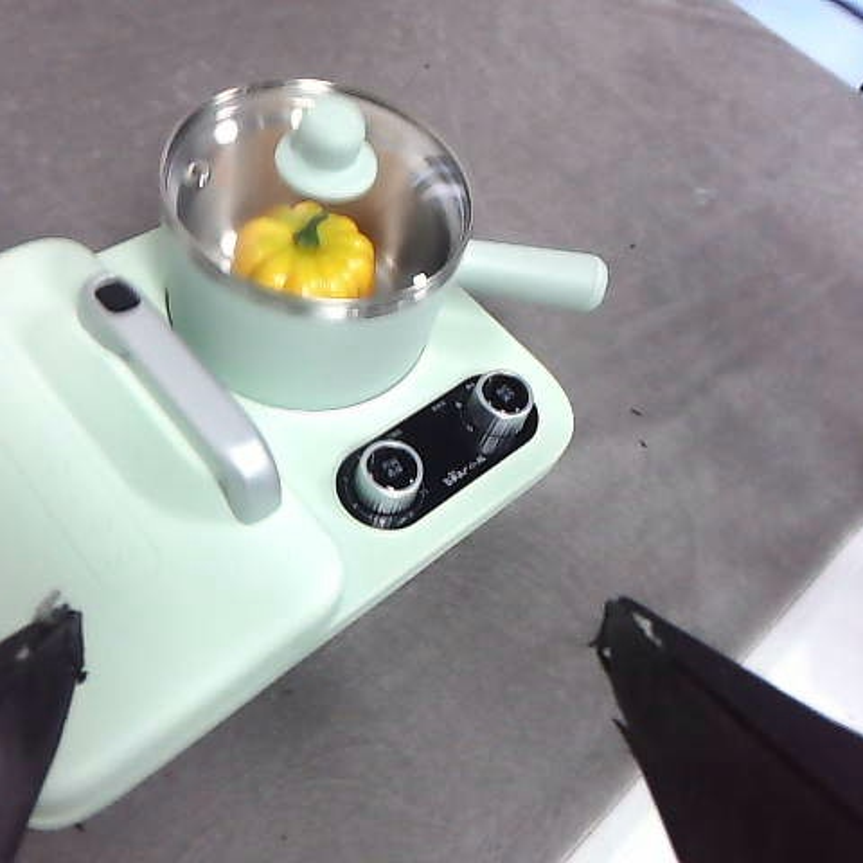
[request] how much up/down does the arm need to go, in the end effector's frame, to face the pumpkin at <304, 252> straight on
Reply in plain English.
[reply] A correction of 0.9 centimetres up.
[request] Is the pumpkin at <304, 252> found on the right side of the jaws from the camera's view? Write 1 for yes and 0 for no.
[reply] 0
[request] Advance the TCP 50 centimetres along its approach direction: would it remain short of the pumpkin at <304, 252>? Write 1 for yes and 0 for no.
[reply] 0
